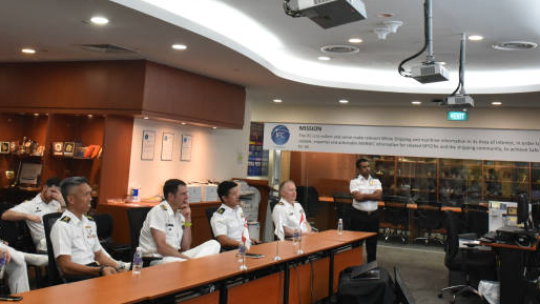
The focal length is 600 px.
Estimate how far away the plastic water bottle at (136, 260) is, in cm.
383.8
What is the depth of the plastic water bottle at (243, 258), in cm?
459.8
